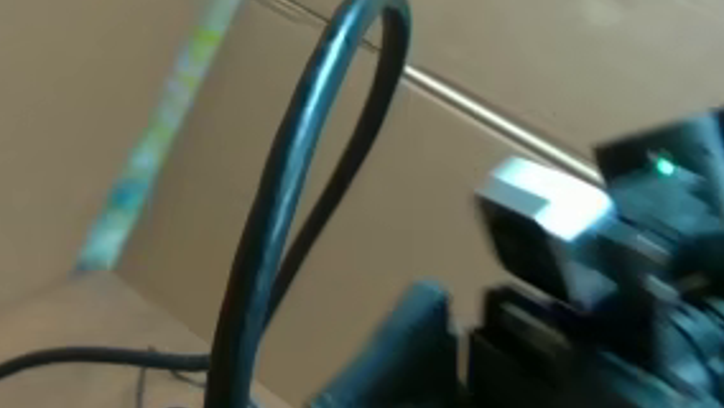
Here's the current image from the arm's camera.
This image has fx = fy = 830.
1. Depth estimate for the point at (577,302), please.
308mm
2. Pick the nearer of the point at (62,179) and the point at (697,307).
the point at (697,307)
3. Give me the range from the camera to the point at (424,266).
976mm
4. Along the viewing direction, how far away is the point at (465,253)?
959mm
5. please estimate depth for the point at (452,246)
961mm
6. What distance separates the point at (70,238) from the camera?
979mm
